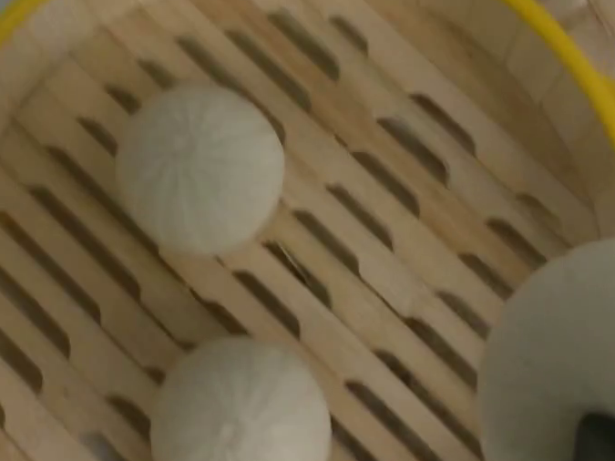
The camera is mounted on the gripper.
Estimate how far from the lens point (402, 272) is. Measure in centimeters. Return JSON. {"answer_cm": 26.2}
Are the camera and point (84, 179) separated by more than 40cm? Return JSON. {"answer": false}
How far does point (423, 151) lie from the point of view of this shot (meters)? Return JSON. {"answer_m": 0.274}
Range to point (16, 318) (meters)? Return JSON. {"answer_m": 0.257}
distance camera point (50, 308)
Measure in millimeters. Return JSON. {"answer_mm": 259}
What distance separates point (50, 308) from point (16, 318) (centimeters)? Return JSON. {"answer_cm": 1.0}
